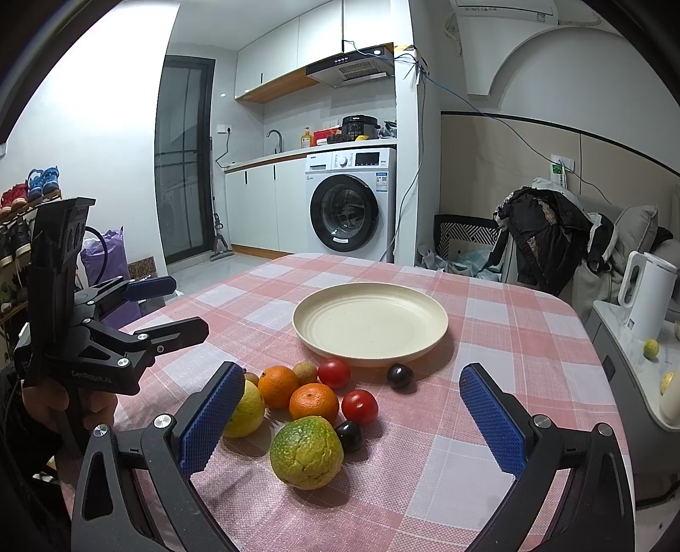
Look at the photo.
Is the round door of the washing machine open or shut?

shut

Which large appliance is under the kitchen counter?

a washing machine

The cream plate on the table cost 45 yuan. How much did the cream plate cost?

45 yuan

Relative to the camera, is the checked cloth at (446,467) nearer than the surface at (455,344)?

yes

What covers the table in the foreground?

The table is covered with a pink and white checked cloth.

